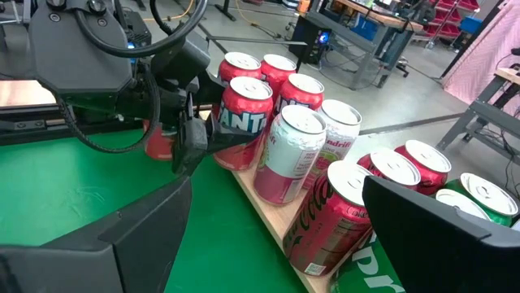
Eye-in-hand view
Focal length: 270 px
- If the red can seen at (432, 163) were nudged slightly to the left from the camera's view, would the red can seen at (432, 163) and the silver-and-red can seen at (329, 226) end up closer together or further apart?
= closer together
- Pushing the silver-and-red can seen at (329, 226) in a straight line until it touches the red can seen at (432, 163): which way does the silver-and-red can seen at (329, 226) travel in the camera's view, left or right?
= right
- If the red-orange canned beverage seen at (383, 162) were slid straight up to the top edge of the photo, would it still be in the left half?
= no
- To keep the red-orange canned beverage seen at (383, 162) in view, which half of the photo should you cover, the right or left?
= left
